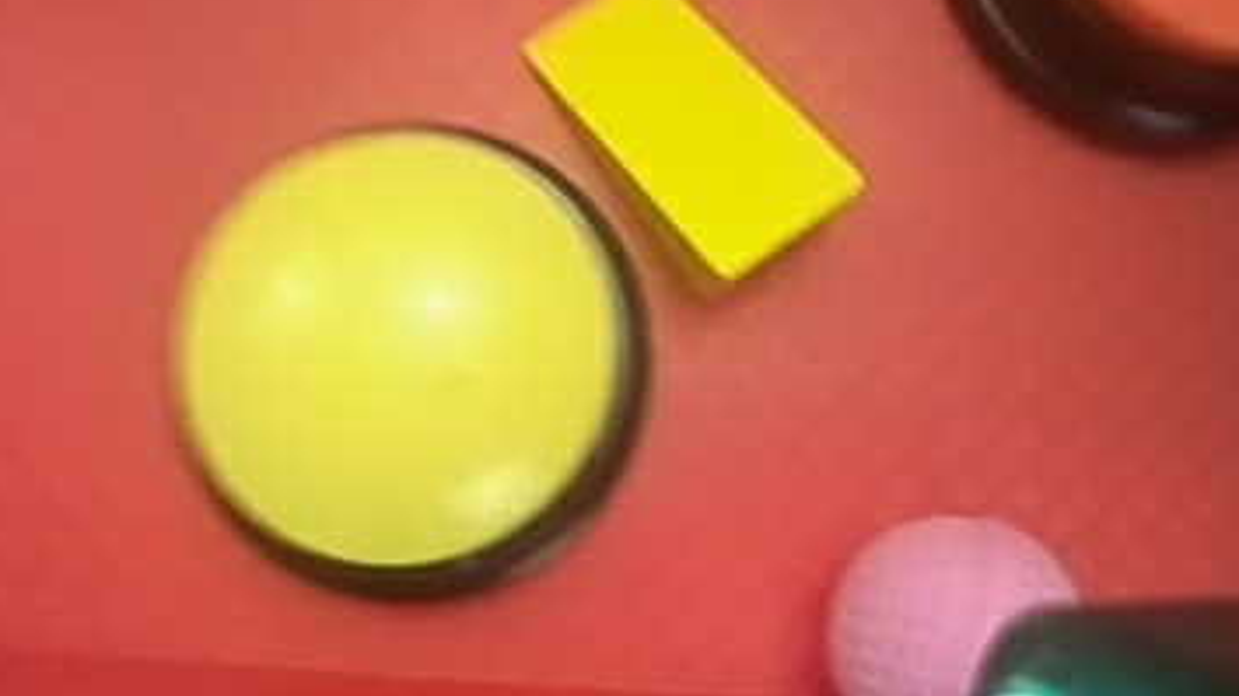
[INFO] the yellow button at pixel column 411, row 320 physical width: 7.9 centimetres.
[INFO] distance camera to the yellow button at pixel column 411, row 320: 19.3 centimetres.
